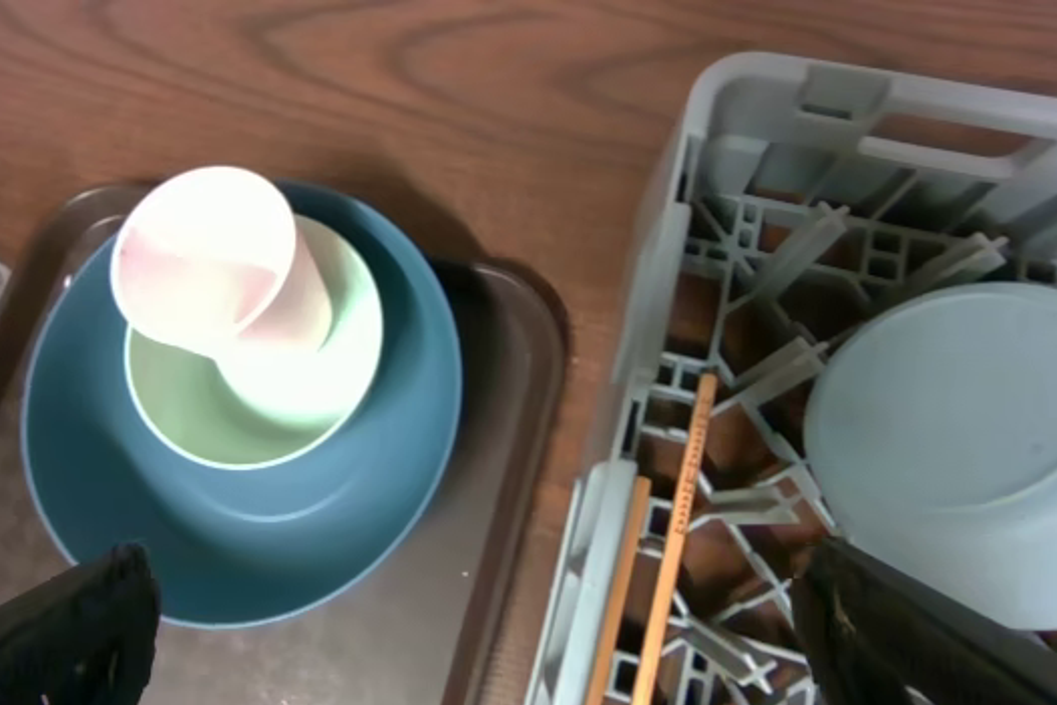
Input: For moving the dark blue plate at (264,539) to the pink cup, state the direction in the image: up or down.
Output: up
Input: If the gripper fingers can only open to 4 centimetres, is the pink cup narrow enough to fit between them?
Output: No
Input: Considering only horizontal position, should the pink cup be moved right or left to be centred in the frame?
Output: right
